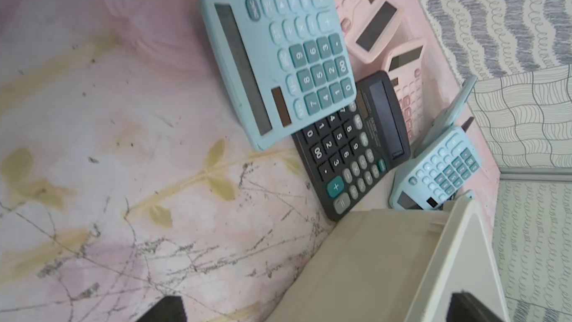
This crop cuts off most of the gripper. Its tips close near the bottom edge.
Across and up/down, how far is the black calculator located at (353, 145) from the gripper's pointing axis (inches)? 1.7 to the right; 2.1 down
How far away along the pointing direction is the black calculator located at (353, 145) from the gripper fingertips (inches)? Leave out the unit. 9.3
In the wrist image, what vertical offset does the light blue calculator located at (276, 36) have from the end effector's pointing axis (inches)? 2.4 up
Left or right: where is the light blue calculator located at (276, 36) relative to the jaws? left
